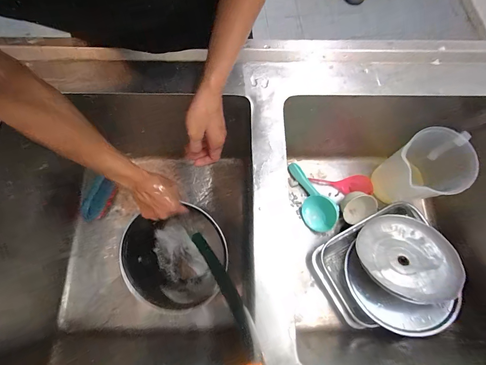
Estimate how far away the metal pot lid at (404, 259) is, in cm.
66.4
